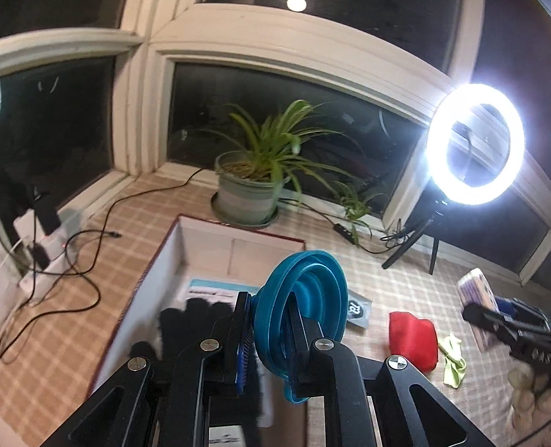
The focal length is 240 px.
What distance separates the red cloth at 413,340 from the black glove at 193,321?
Answer: 31.9 centimetres
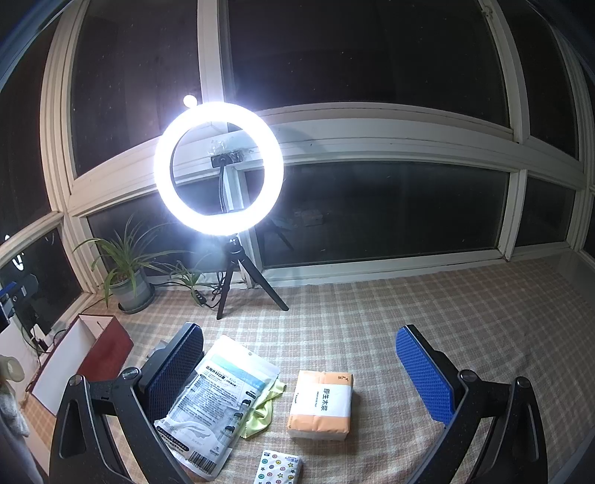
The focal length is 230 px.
What distance separates the crumpled yellow-green cloth at 259,413 from the checked cloth-covered table at 372,317?
Answer: 31.5 centimetres
